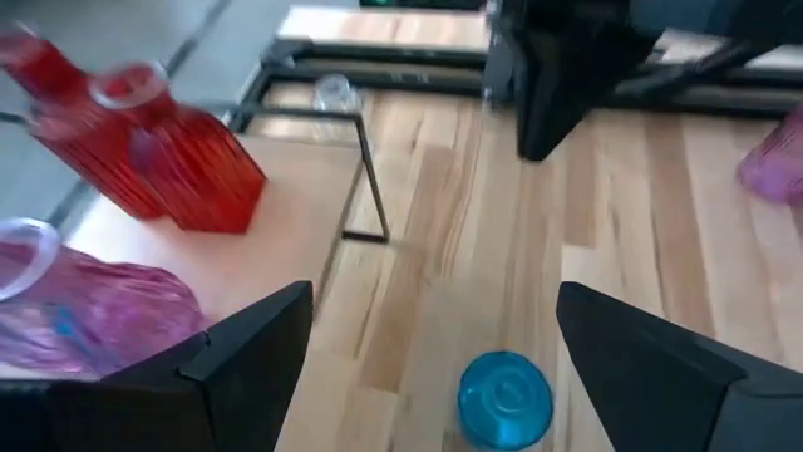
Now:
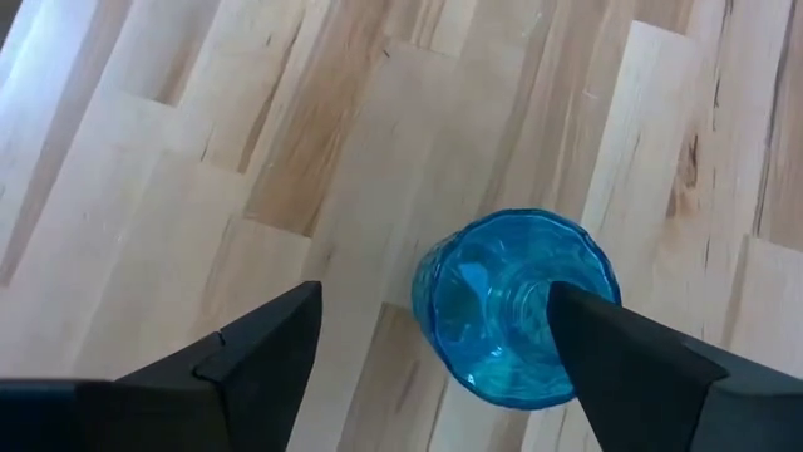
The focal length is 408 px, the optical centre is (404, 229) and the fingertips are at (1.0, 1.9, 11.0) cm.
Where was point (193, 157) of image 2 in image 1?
[327, 351]
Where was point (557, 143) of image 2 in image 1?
[533, 320]
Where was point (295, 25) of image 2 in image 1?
[376, 278]
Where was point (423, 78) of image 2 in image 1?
[451, 293]
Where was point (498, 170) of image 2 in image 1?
[501, 339]
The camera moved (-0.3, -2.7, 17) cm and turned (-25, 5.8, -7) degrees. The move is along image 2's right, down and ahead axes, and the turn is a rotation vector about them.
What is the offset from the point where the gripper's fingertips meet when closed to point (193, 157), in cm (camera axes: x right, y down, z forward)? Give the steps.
In image 1: (327, 351)
Lens distortion: small
Without the rotation = (327, 351) rotated by (25, -5.8, 7) degrees = (282, 157)
Parallax in x = 282 − 193 = 89 px
Pixels from centre = 282 − 404 = -122 px
Depth = (focal length × move right − pixels from centre × move ahead) ÷ parallax = (408 × (-0.3) − (-122) × 17) ÷ 89 = (-122.4 − (-2074)) ÷ 89 = 1951.6 ÷ 89 = 21.9 cm
Right of the camera = (x − centre x) × depth ÷ focal length = (193 − 404) × 21.9 ÷ 408 = -11.3 cm
Down from the camera = (y − centre y) × depth ÷ focal length = (157 − 229) × 21.9 ÷ 408 = -3.9 cm
Offset = (right, down, depth) − fingertips = (-11.3, -3.9, 21.9) − (1.0, 1.9, 11.0) = (-12.3, -5.8, 10.9) cm
Is that point where the fingertips would close? no
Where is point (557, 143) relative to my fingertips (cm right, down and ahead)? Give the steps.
In image 1: (533, 320)
Lens distortion: small
Without the rotation = (533, 320) rotated by (25, -5.8, 7) degrees = (487, 152)
Parallax in x = 487 − 557 = -70 px
Pixels from centre = 487 − 404 = 83 px
Depth = (focal length × move right − pixels from centre × move ahead) ÷ parallax = (408 × (-0.3) − 83 × 17) ÷ (-70) = (-122.4 − 1411) ÷ (-70) = -1533.4 ÷ (-70) = 21.9 cm
Right of the camera = (x − centre x) × depth ÷ focal length = (557 − 404) × 21.9 ÷ 408 = 8.2 cm
Down from the camera = (y − centre y) × depth ÷ focal length = (143 − 229) × 21.9 ÷ 408 = -4.6 cm
Offset = (right, down, depth) − fingertips = (8.2, -4.6, 21.9) − (1.0, 1.9, 11.0) = (7.2, -6.5, 10.9) cm
Is that point where the fingertips would close? no
